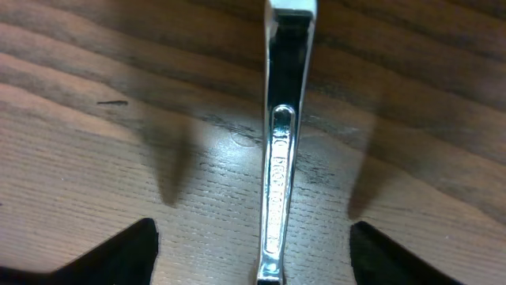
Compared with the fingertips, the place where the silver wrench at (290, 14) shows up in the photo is higher.
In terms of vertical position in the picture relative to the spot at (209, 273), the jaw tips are further up.
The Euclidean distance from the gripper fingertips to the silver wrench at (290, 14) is 0.073 m.
